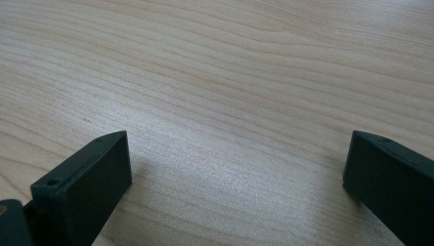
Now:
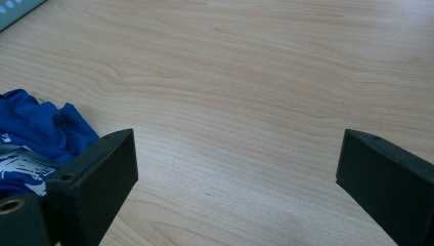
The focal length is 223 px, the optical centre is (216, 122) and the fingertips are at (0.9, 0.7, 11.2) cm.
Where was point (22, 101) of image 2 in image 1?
out of view
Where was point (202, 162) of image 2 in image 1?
[87, 78]
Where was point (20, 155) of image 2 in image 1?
out of view
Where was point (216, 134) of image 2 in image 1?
[117, 45]
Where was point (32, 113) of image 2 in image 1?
out of view
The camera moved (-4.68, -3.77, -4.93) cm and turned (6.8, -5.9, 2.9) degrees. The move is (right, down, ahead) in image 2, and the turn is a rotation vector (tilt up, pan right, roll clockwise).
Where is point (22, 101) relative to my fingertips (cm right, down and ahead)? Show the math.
Match in image 1: out of view, so can't triangulate
Depth ≈ 22.1 cm
Right of the camera ≈ -19.5 cm
Down from the camera ≈ -2.1 cm
Offset = (right, down, depth) - fingertips = (-19.5, -2.1, 22.1) - (0.9, 0.7, 11.2) = (-20.4, -2.8, 10.9) cm
Between the fingers? no
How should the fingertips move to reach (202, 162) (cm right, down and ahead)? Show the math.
Match in image 1: (87, 78)
Lens distortion: small
Corrected for the turn = (87, 78) rotated by (-6.8, 5.9, -2.9) degrees = (116, 112)
Parallax in x = 116 - 202 = -86 px
Pixels from centre = 116 - 216 = -100 px
Depth = (focal length × move right - pixels from centre × move ahead) / parallax = (223 × (-4.68) - (-100) × (-4.93)) / (-86) = (-1043.64 - 493) / (-86) = -1536.64 / (-86) = 17.9 cm
Right of the camera = (x - centre x) × depth / focal length = (202 - 216) × 17.9 / 223 = -1.1 cm
Down from the camera = (y - centre y) × depth / focal length = (162 - 122) × 17.9 / 223 = 3.2 cm
Offset = (right, down, depth) - fingertips = (-1.1, 3.2, 17.9) - (0.9, 0.7, 11.2) = (-2.0, 2.5, 6.7) cm
Between the fingers? no
